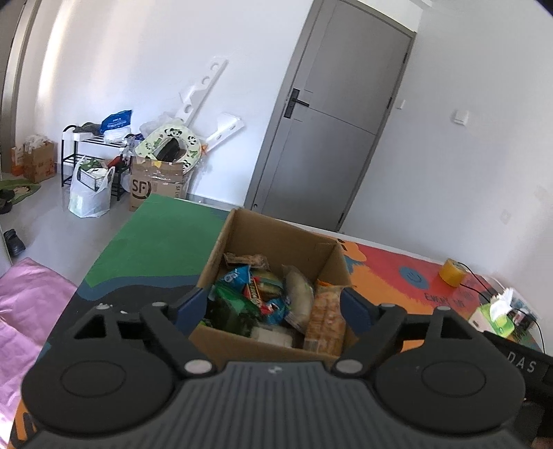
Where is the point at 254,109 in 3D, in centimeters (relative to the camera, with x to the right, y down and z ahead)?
(-14.3, -87.4, 170.6)

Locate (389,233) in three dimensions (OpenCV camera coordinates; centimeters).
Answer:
(74.5, 1.6, 155.6)

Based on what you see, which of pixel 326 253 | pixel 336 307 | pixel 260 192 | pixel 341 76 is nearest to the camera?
pixel 336 307

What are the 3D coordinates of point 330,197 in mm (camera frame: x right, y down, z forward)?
(480, -281, 2134)

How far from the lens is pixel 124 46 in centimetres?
130.8

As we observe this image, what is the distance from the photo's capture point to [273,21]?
137.3cm

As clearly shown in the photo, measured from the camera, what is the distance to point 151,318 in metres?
0.08

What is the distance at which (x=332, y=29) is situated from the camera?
4.679 ft

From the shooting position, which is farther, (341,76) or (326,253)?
(341,76)

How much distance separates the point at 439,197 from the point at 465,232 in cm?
28.3

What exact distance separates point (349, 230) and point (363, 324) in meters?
2.06

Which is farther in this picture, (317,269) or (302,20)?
(302,20)

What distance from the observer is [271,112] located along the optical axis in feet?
5.68

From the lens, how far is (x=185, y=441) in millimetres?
34

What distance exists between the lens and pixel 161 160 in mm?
1525

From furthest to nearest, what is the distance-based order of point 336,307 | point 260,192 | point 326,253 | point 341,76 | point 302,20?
point 260,192 → point 341,76 → point 302,20 → point 326,253 → point 336,307

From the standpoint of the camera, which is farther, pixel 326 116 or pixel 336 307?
pixel 326 116

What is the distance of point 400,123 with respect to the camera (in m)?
1.61

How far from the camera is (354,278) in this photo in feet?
1.56

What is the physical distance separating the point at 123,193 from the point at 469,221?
2.28m

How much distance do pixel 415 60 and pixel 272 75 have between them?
113.3 centimetres

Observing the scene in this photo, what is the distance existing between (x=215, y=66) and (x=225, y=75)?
108 mm

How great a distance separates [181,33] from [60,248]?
164.3cm
